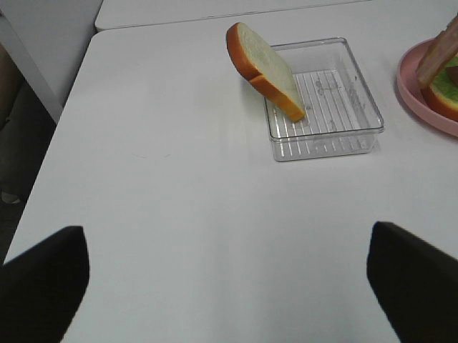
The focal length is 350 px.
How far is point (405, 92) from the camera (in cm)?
46.9
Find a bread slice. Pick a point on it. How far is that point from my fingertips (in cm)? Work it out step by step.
Where the fingertips would meet: at (227, 248), depth ≈ 12.1 cm
Bread slice: at (256, 61), depth ≈ 43.3 cm
Forward = object depth − fingertip depth = 43.3 − 12.1 = 31.2 cm
Right of the fingertips ≈ 3.5 cm
Down from the fingertips ≈ -14.8 cm
Total distance = √(forward² + right² + down²) = √(31.2² + 3.5² + (-14.8)²) = 34.7 cm
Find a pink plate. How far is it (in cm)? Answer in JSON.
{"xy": [406, 78], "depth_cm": 51.1}
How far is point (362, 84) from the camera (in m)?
0.460
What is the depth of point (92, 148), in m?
0.495
